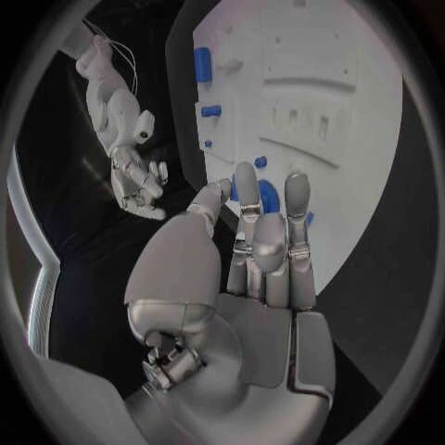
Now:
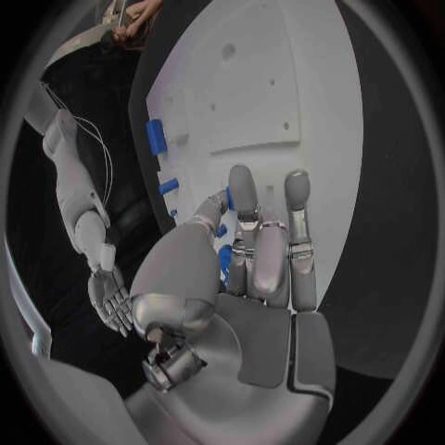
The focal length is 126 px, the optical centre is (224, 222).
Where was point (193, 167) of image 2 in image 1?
[242, 94]
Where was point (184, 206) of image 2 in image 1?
[222, 134]
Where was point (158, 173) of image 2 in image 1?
[196, 104]
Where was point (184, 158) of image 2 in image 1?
[232, 86]
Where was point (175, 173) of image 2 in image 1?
[219, 100]
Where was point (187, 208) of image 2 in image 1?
[226, 136]
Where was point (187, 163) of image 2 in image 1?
[235, 91]
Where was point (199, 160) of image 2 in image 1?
[251, 88]
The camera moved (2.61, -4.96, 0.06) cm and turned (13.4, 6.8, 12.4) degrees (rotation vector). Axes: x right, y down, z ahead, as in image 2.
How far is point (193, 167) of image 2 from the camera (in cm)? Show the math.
In image 1: (242, 94)
Lens distortion: too large to triangulate
Depth ~ 19.2 cm
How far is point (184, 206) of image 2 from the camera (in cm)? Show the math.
In image 1: (222, 134)
Lens distortion: too large to triangulate
Depth ~ 24.6 cm
